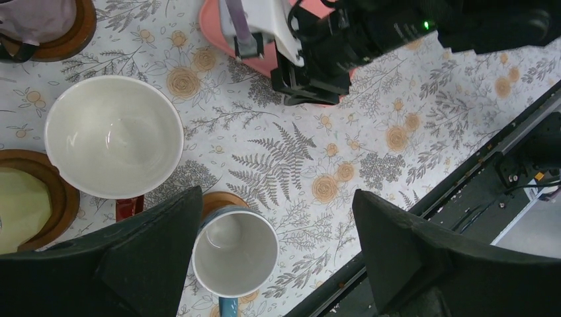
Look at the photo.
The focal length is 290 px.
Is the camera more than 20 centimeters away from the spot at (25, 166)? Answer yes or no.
Yes

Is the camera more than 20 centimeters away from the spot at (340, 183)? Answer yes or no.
Yes

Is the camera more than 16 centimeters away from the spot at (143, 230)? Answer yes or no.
No

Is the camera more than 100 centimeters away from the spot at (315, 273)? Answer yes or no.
No

